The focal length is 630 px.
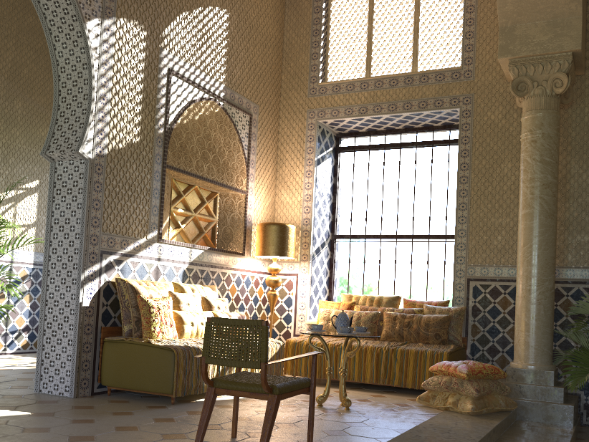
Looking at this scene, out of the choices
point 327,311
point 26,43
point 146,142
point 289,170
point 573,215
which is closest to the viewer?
point 146,142

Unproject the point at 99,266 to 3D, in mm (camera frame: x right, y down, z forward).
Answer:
(-2606, 620, 8568)

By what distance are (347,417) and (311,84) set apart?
7363mm

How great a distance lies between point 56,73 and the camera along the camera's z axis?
8820 mm

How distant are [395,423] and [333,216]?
6490 millimetres

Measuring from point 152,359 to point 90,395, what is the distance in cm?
109

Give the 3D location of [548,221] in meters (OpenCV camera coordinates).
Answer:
(3.89, 0.00, 9.64)

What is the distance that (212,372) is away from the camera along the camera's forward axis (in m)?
8.50

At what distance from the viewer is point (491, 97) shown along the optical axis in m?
11.2

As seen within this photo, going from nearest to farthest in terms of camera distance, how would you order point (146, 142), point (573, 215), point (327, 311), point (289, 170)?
point (146, 142) → point (573, 215) → point (327, 311) → point (289, 170)

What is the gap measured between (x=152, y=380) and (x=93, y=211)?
92.7 inches

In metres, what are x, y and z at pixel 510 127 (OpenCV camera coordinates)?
(3.72, -1.60, 10.97)

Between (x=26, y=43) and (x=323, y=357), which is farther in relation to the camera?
(x=26, y=43)

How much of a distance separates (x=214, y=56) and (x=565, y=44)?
18.4 feet

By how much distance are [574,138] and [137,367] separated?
305 inches

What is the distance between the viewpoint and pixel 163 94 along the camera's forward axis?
32.3 ft

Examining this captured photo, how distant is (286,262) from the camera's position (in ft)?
41.3

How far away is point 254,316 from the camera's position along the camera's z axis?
12096 millimetres

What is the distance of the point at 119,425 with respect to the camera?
650 cm

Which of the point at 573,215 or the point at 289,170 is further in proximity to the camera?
the point at 289,170

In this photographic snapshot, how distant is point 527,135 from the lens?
9956 mm

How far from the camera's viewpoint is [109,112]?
29.0 feet

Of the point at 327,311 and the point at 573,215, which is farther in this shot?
the point at 327,311
